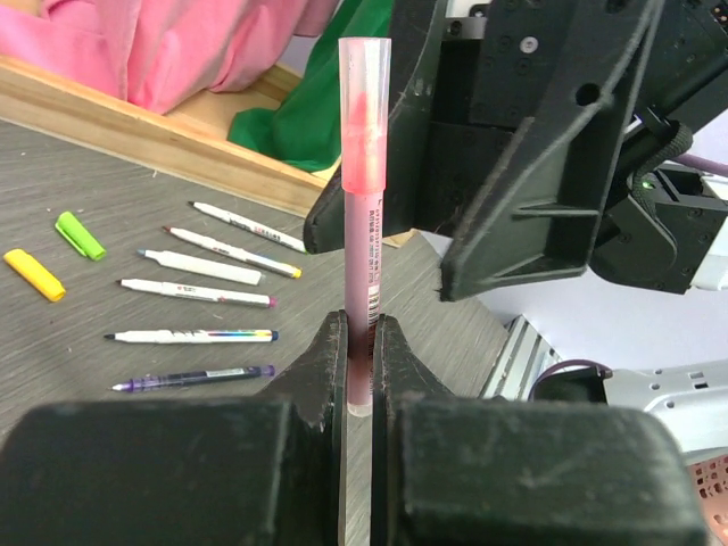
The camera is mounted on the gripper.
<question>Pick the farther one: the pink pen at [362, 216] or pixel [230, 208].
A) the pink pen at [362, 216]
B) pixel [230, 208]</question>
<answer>B</answer>
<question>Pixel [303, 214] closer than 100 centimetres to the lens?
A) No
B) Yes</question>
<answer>B</answer>
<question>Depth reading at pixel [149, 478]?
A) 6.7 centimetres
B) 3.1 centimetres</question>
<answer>B</answer>
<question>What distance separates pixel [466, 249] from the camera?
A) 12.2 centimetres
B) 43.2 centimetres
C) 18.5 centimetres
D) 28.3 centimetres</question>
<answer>A</answer>
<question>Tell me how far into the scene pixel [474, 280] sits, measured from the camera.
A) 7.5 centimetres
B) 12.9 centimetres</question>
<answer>B</answer>
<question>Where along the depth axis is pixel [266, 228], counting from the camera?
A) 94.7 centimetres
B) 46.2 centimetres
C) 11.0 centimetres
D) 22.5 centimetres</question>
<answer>B</answer>
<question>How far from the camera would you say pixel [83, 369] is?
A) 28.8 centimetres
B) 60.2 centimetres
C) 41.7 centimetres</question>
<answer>A</answer>
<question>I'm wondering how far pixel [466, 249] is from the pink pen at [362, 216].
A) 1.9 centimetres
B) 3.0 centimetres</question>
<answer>B</answer>
